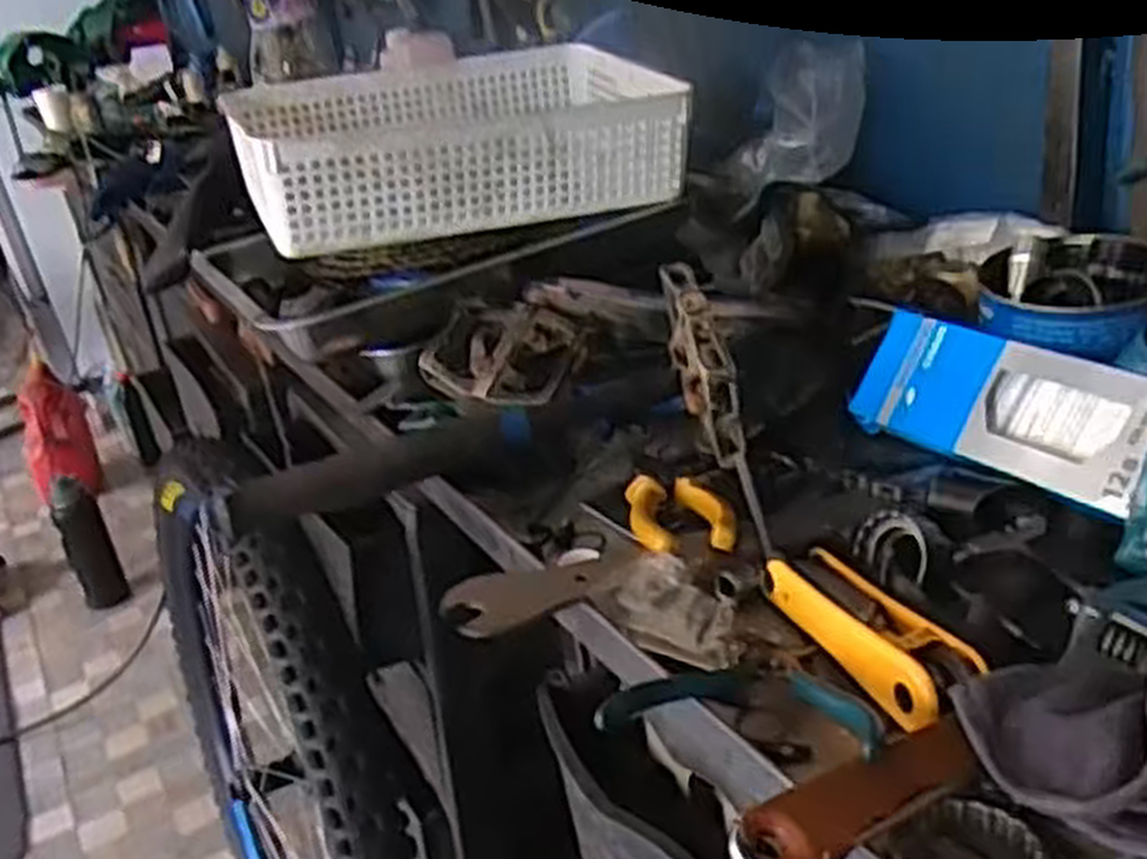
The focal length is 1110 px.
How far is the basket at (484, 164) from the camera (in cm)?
89.2
